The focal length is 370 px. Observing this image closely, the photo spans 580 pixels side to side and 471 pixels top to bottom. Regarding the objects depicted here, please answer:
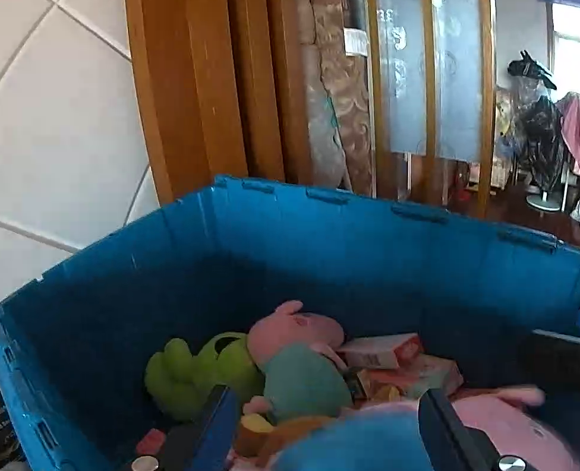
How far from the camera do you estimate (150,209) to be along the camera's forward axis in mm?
771

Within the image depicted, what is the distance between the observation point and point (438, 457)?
0.252 feet

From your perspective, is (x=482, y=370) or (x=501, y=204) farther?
(x=501, y=204)

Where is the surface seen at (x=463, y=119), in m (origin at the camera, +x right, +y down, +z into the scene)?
(0.585, -0.427, 1.128)

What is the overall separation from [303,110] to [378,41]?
472 millimetres

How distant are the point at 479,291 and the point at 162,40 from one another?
2.198 ft

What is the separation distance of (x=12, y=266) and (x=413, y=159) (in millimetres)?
1407

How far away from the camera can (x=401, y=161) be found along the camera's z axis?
1433mm

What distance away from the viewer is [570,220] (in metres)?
2.57

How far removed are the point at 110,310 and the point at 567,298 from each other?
1.693ft

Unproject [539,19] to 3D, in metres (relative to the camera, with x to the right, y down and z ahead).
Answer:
(2.101, -2.074, 2.275)

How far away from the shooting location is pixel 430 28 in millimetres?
1032

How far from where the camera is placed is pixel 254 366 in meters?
0.39

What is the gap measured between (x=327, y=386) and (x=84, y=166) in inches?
23.48

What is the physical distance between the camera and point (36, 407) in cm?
16.0

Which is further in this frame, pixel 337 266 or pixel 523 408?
pixel 337 266

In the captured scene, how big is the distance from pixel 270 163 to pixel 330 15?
0.52 m

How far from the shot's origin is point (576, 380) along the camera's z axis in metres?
0.08

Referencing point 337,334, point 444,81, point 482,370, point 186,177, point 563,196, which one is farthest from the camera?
point 563,196

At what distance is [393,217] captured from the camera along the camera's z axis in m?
0.37

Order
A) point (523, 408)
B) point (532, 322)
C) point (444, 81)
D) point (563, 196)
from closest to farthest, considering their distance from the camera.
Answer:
point (523, 408) → point (532, 322) → point (444, 81) → point (563, 196)

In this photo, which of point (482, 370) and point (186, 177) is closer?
point (482, 370)

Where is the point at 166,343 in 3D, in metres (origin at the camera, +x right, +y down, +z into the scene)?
(-0.179, 0.147, 0.486)
